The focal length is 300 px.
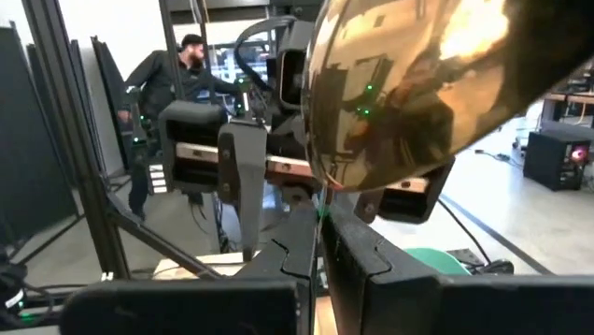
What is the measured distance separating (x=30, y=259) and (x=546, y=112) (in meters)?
5.065

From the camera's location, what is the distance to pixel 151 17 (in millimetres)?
3452

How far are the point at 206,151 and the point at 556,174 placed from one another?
366.5 cm

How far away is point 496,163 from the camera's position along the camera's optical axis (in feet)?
12.267

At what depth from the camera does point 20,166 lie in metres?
2.636

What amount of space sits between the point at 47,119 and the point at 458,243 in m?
3.774

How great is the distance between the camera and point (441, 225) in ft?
7.911

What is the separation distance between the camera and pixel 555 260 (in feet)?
6.435

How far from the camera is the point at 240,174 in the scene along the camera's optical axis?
165 mm

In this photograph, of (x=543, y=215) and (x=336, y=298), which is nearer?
(x=336, y=298)

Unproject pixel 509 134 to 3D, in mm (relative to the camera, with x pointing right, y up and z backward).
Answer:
(3092, 483, -4399)

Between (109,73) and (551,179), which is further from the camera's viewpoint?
(109,73)

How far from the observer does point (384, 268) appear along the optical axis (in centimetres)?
6.2

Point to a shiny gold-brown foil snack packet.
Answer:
[419,88]

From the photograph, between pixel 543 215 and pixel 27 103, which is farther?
pixel 27 103

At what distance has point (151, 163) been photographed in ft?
5.451

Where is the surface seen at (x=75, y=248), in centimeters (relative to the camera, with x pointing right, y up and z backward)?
(-185.2, -67.5, -251.0)

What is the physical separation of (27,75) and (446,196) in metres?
4.123
